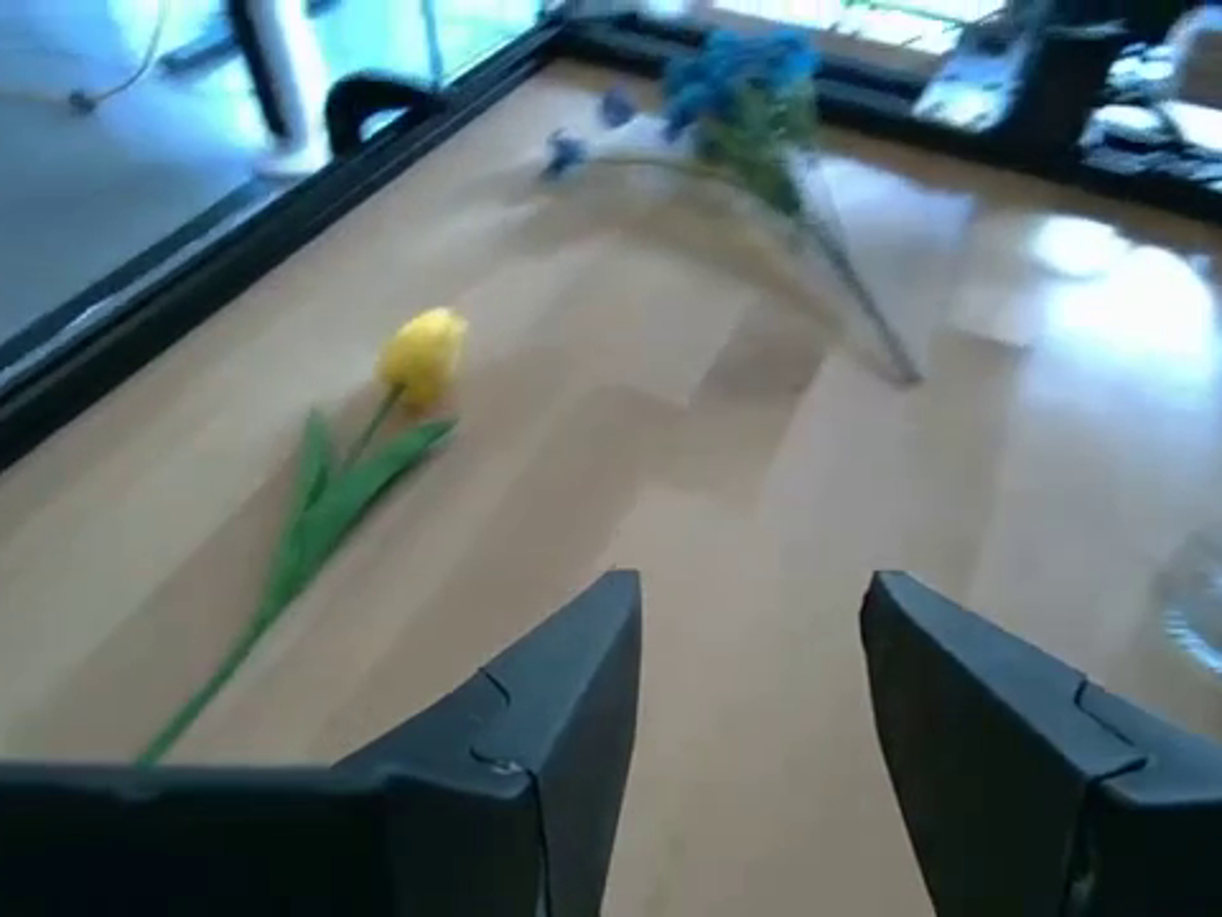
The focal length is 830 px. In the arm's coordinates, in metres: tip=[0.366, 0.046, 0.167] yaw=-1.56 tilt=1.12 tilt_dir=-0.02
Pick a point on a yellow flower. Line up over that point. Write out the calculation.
Yellow flower: at (426, 357)
Where the gripper would land: below the picture
Offset right in the picture: about -0.106 m
Offset up in the picture: about 0.221 m
Picture right, in the arm's axes = (cos(yaw), sin(yaw)) = (cos(-1.56), sin(-1.56)) = (0.011, -1.000)
Picture up, in the arm's axes = (-sin(yaw), cos(yaw)) = (1.000, 0.011)
Move = offset right * picture right + offset up * picture up = -0.106 * (0.011, -1.000) + 0.221 * (1.000, 0.011) = (0.220, 0.108) m
Target = tip + move = (0.366, 0.046) + (0.220, 0.108) = (0.586, 0.154) m
Distance to move = sqrt(0.220^2 + 0.108^2) = 0.245 m
Lined up before the move (within 0.02 m)? 0.245 >= 0.02, so no
